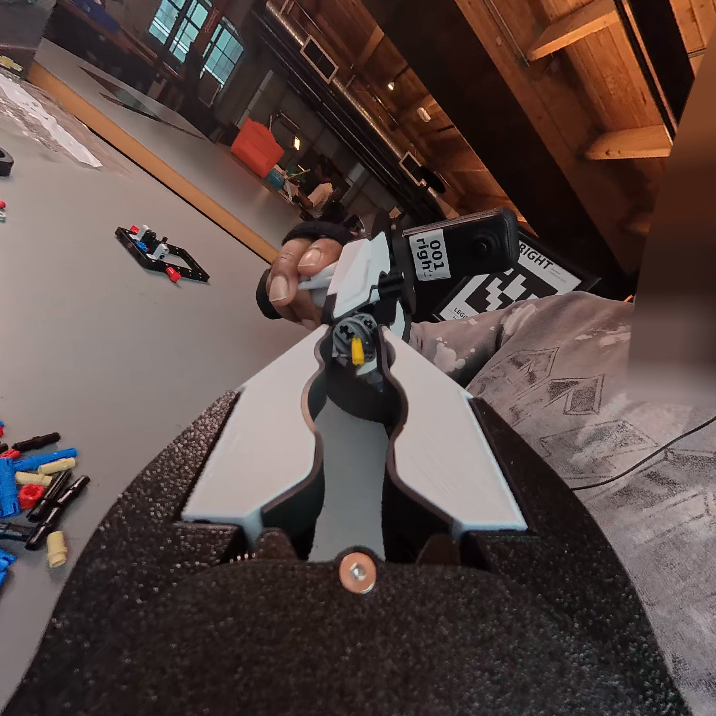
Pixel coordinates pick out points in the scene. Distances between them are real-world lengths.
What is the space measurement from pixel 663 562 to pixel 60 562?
299 millimetres

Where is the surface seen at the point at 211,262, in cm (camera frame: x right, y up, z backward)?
(-21.3, 13.8, -47.2)

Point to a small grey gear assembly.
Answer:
[347,337]

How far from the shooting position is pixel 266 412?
0.087m

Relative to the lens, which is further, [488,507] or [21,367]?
[21,367]

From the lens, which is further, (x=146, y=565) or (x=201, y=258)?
(x=201, y=258)

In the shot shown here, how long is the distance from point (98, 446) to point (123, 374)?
0.202ft

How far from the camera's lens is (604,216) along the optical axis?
4.052m

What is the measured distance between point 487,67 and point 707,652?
4509 millimetres

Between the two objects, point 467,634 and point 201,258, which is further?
point 201,258

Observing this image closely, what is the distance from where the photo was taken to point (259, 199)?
1080 mm

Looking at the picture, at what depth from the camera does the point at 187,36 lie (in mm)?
3919

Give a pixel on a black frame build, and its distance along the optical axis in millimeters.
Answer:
[162, 254], 344 millimeters

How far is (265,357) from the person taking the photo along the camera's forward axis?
0.368 meters

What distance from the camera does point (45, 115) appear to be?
1.350 feet

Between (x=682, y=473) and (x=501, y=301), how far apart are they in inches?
26.53

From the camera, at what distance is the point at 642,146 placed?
10.196ft

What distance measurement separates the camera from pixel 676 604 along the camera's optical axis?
0.578ft

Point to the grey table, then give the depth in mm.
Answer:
(93, 331), 225 mm

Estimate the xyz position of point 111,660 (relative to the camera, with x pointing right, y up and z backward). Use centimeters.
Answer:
(-3.2, -4.0, -4.2)
